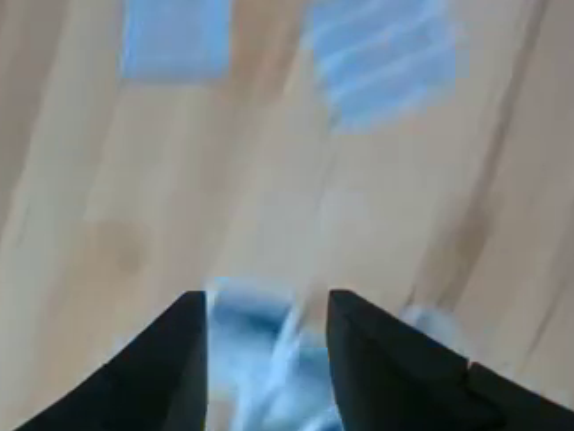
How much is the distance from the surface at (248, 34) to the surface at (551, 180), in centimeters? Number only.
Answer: 15.6
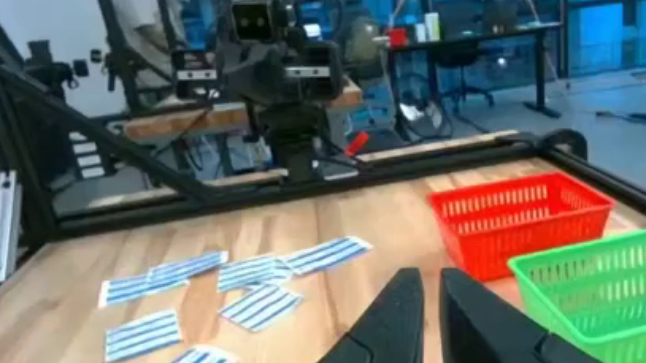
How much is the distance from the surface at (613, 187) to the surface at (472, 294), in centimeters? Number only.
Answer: 58.9
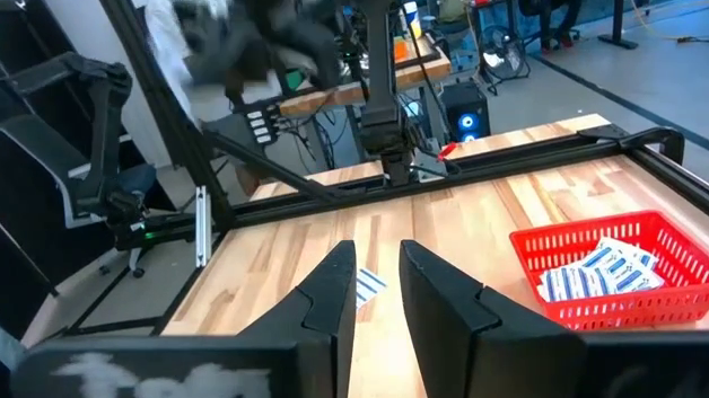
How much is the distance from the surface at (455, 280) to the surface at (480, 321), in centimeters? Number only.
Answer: 1.7
